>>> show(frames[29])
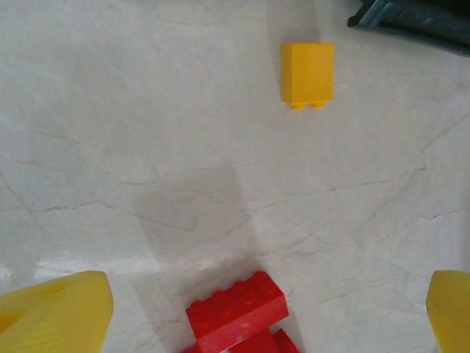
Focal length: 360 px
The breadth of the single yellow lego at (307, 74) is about 4 cm.
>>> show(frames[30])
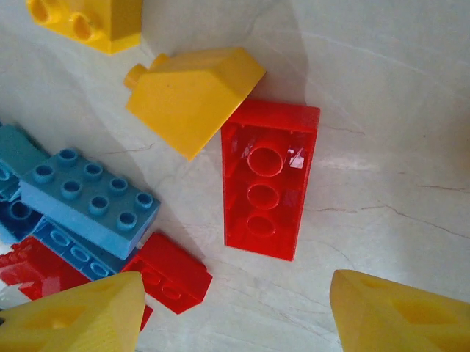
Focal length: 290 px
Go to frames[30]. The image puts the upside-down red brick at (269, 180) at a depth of 11 cm.
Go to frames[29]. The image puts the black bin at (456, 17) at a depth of 24 cm.
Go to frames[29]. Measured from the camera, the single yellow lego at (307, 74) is 23 cm away.
